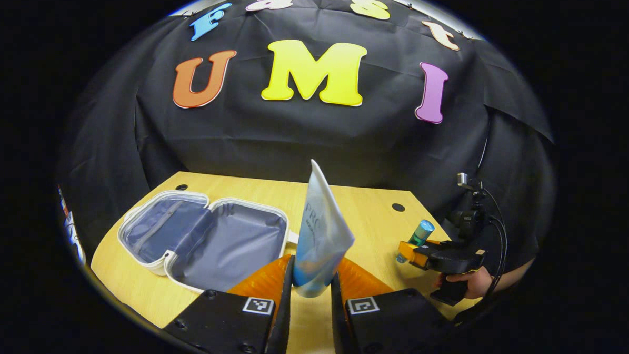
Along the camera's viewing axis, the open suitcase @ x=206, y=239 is 28.8 centimeters out.
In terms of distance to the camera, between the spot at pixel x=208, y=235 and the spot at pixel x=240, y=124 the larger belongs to the spot at pixel x=240, y=124.
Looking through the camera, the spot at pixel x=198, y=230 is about 27.6 centimeters away.
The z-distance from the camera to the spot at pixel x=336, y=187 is 63.9 centimeters.
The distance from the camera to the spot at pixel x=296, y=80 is 45.8 centimeters.
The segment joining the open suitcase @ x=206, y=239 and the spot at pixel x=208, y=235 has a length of 1.6 centimeters.
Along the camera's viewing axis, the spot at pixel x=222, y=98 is 47.4 centimeters out.
